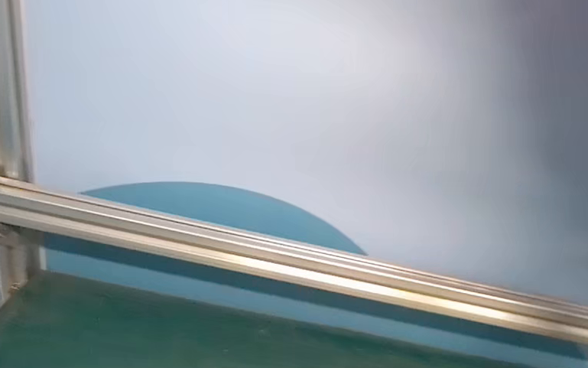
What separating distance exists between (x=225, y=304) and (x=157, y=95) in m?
0.20

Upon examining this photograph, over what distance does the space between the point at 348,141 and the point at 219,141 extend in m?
0.12

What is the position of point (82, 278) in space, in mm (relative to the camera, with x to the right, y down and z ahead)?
(-209, 92, 524)

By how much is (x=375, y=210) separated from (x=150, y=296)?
23.6 cm

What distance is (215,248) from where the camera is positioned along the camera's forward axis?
48.9 centimetres

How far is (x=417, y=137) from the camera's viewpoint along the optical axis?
1.541 feet

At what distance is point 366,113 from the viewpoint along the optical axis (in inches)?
18.46

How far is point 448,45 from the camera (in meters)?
0.44

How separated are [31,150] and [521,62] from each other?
44.9cm

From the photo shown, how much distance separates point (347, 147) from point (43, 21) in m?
0.28

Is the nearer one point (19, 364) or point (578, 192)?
point (19, 364)

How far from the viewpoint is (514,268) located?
0.50 m

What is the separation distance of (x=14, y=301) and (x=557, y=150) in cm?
50.7

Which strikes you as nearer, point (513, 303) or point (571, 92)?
point (571, 92)

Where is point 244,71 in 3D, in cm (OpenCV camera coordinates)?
(-4.1, -8.6, 47.2)

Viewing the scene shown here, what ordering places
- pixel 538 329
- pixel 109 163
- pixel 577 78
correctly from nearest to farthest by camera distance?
1. pixel 577 78
2. pixel 538 329
3. pixel 109 163

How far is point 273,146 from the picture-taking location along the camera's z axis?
489 mm

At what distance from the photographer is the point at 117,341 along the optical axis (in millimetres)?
447

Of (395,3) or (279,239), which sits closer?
(395,3)

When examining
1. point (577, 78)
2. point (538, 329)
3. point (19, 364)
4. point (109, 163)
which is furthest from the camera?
point (109, 163)

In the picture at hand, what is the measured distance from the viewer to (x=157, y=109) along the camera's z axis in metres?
0.49

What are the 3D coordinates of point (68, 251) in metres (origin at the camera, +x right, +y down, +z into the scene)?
(-0.223, 0.067, 0.529)

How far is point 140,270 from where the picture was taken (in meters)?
0.53
